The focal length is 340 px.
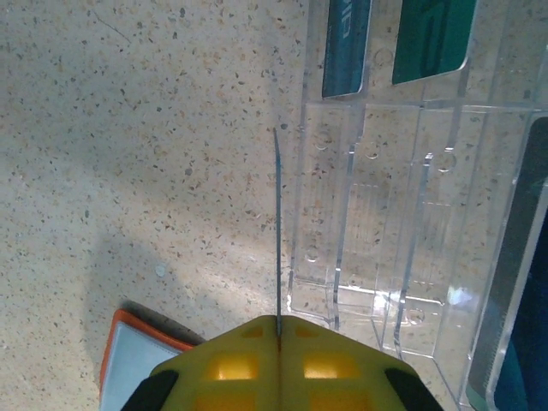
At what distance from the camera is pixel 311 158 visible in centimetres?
17.5

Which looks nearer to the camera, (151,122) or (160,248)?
(151,122)

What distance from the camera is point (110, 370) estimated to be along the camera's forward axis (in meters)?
0.24

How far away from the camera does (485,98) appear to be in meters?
0.15

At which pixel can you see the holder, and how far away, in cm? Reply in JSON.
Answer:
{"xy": [137, 367], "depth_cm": 23.2}

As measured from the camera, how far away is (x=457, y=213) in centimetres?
16.2

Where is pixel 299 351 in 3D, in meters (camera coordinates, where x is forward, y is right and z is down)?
(0.070, 0.005, 0.030)

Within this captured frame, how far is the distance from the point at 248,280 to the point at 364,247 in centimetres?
7.2

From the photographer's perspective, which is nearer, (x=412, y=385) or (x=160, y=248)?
(x=412, y=385)

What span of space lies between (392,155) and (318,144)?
3.7cm

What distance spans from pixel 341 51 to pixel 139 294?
7.71 inches

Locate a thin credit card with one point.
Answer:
(277, 231)

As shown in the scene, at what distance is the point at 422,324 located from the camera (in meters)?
0.18

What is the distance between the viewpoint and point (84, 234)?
230 mm

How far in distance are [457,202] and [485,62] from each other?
63 millimetres

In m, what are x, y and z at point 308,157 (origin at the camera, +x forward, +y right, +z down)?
(0.175, 0.017, -0.027)

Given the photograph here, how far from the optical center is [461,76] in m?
0.15

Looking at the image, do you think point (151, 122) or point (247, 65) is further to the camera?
point (151, 122)

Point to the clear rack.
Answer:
(385, 222)

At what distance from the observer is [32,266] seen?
0.25 m
